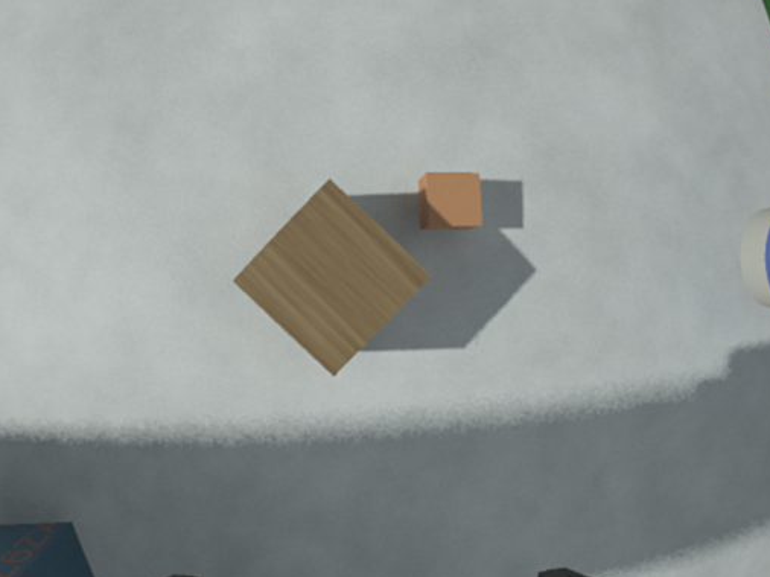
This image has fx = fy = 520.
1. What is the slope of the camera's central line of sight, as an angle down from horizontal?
84 degrees
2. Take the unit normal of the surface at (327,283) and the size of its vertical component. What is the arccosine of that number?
0 degrees
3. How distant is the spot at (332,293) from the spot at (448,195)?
48 mm
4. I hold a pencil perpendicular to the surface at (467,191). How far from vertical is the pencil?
0 degrees
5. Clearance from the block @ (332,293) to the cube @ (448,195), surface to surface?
12 mm
